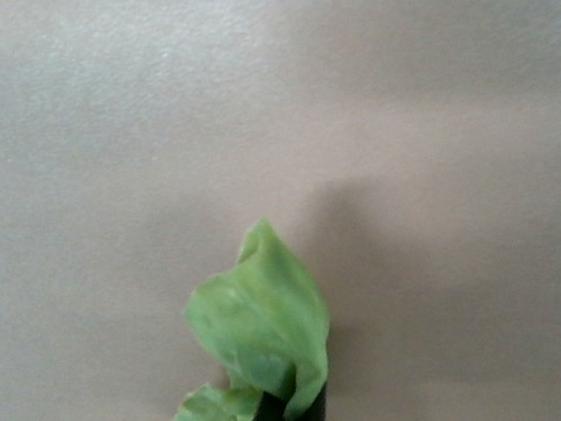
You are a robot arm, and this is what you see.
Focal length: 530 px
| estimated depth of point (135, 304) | 7.2 in |
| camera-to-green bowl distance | No green bowl in view |
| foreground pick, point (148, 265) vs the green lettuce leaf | The green lettuce leaf |
